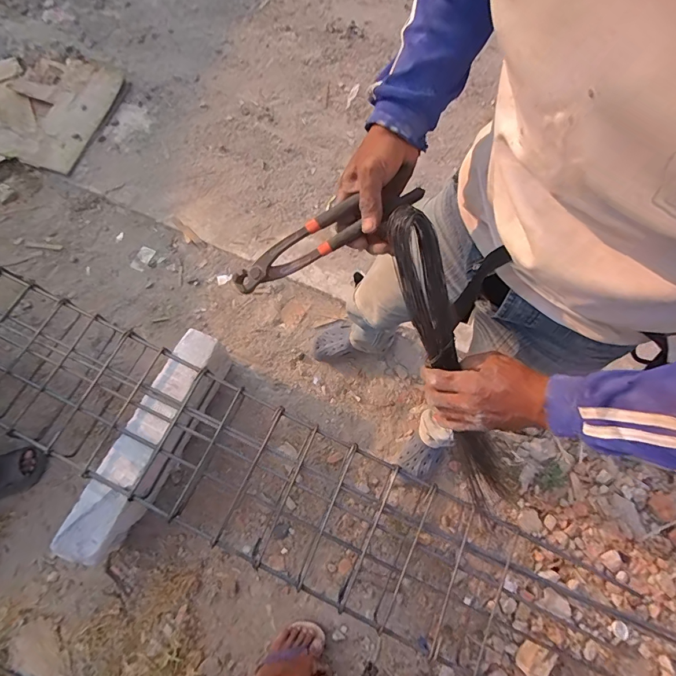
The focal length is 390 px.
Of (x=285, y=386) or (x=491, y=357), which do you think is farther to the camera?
(x=285, y=386)

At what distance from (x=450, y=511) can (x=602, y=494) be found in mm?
439

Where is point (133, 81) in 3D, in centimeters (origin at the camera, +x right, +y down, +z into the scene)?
(-84.5, -106.4, 163.6)

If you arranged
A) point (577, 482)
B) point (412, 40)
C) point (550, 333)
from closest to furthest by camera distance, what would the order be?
point (412, 40)
point (550, 333)
point (577, 482)

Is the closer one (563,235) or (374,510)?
(563,235)

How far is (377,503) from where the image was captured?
1106 millimetres

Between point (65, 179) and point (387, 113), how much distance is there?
149.2cm

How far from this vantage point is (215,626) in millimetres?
999

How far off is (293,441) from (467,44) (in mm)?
1015

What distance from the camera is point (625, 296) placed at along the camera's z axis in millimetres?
323

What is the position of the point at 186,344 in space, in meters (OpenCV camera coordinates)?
(-0.402, 0.018, 1.050)

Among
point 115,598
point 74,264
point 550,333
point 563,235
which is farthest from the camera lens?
point 74,264

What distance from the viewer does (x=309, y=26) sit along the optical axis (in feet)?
5.906

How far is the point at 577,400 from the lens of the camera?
0.364 meters

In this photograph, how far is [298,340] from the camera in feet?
4.201

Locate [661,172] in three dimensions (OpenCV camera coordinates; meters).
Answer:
(0.169, -0.086, 0.206)

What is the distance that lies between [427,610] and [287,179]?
1.433 metres

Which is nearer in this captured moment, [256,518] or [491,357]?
[491,357]

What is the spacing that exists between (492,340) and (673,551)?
40.17 inches

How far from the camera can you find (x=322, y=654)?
0.966 meters

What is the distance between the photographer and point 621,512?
1.109 m

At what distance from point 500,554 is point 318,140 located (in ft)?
5.043

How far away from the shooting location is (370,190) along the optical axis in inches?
15.38
